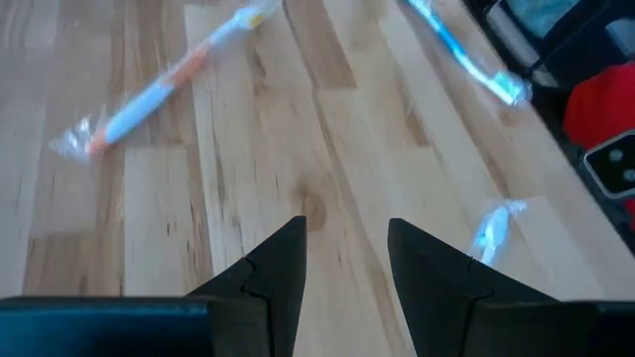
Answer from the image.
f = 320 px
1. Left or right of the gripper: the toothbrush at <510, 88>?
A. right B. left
A
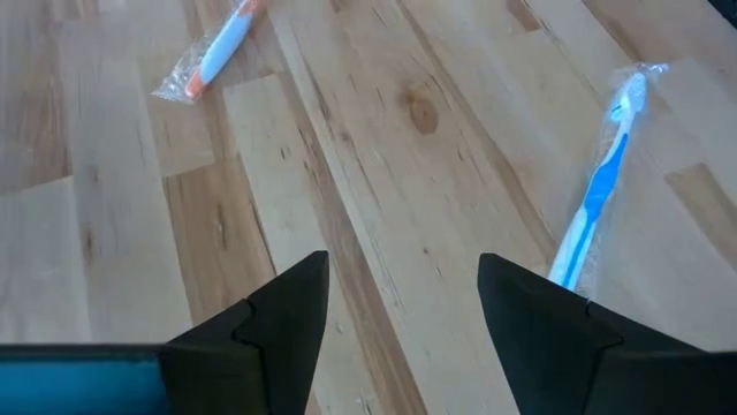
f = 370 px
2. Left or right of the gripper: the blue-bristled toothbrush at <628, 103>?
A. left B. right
B
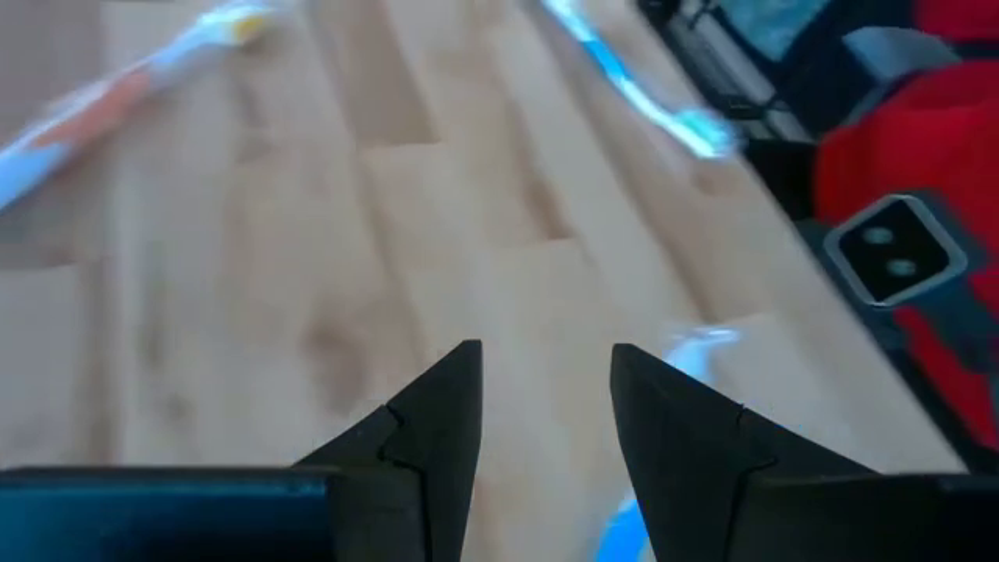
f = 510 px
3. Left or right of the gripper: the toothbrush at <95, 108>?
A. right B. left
B
